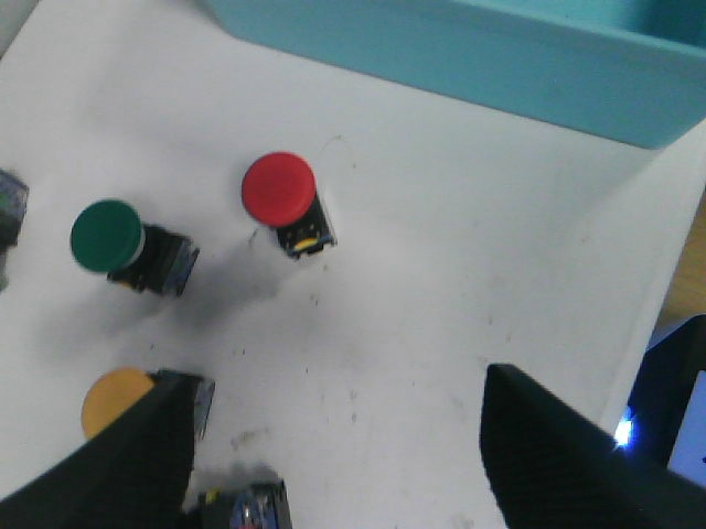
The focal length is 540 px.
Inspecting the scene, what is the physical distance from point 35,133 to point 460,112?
29.5 cm

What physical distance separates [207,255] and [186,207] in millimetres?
36

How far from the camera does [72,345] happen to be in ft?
1.127

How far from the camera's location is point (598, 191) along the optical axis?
1.039 ft

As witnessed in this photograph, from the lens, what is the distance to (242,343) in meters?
0.330

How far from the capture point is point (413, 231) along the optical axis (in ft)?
1.081

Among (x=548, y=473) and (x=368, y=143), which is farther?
(x=368, y=143)

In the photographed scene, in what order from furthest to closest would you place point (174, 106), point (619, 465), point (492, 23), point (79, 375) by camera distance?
point (174, 106), point (79, 375), point (492, 23), point (619, 465)

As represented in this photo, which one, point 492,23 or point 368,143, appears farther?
point 368,143

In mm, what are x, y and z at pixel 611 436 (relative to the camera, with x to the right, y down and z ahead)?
(38, 29, 80)

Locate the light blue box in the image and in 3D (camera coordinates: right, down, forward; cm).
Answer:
(474, 61), at (6.5, -9.6, 29.0)

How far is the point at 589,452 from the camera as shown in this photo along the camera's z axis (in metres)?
0.076

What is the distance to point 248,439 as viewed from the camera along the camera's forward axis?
31.7 cm

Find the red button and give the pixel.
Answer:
(278, 187)

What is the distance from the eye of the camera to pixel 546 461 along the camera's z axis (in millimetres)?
84

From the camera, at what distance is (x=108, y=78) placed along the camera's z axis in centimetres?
38.8

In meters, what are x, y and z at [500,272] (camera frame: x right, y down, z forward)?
(0.086, 0.019, 0.316)

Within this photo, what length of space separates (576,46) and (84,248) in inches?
10.18

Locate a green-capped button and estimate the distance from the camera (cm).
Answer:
[106, 234], 28.0 cm

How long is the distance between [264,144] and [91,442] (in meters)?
0.293

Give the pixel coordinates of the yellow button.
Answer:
[116,400]
